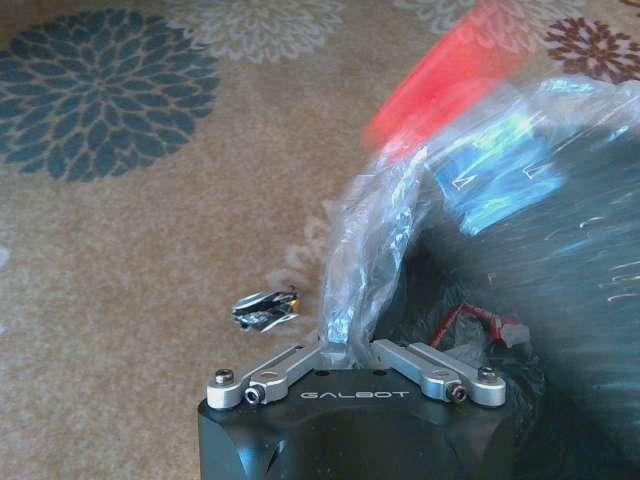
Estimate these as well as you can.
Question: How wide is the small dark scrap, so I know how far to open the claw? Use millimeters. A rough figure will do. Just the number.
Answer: 44

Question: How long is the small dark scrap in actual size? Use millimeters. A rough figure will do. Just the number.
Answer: 76

